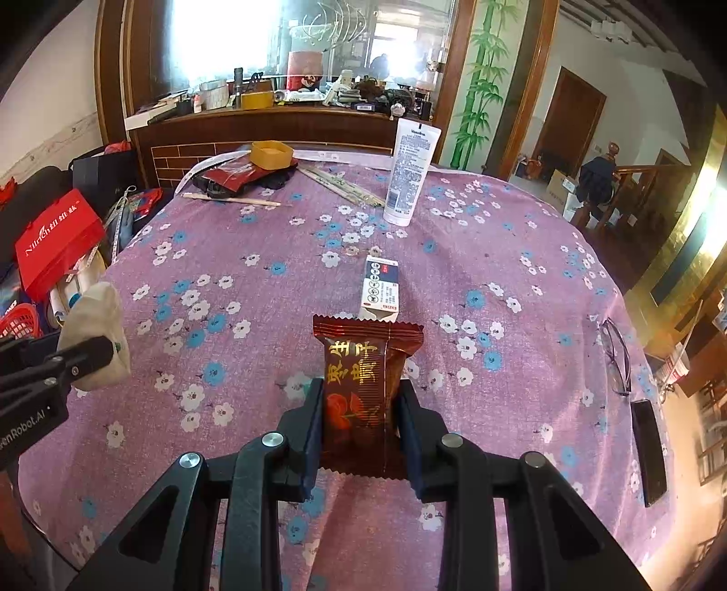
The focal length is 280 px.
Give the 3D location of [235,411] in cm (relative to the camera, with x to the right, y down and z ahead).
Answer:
(-10.1, 7.9, 20.3)

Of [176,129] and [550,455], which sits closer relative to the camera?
[550,455]

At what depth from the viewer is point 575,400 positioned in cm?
23.9

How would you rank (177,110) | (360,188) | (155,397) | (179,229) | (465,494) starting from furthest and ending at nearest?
(177,110)
(360,188)
(179,229)
(155,397)
(465,494)

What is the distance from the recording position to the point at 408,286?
0.319m

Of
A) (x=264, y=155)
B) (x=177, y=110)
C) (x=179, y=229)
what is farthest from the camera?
(x=177, y=110)

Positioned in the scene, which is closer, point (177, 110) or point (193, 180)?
point (193, 180)

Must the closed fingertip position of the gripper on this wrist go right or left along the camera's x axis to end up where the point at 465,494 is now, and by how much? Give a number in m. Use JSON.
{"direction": "right", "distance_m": 0.025}

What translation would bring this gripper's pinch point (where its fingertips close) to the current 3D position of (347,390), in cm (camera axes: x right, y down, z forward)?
(-0.5, -0.8, -2.7)

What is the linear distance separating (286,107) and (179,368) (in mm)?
784

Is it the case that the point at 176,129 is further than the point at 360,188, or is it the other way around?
the point at 176,129

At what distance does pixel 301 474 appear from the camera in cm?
6.8

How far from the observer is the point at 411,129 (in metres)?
0.303

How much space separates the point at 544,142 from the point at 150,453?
192.53 inches

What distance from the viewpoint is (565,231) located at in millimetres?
491

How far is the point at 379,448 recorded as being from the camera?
3.71 inches

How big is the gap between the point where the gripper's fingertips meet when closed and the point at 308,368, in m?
0.118

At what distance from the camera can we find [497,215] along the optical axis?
494 mm

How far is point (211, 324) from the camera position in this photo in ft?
0.829

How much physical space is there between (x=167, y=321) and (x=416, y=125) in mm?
379

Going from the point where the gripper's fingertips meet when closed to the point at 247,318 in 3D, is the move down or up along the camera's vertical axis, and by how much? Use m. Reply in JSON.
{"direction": "up", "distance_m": 0.032}

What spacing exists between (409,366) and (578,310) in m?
0.315

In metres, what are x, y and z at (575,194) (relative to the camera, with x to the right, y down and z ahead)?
(2.426, -1.332, 2.192)

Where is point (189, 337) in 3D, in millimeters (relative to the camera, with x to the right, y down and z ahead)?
(-166, 23, 239)

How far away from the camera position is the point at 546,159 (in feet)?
10.020

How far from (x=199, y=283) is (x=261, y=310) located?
9.1 centimetres

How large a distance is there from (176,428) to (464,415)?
0.249 m
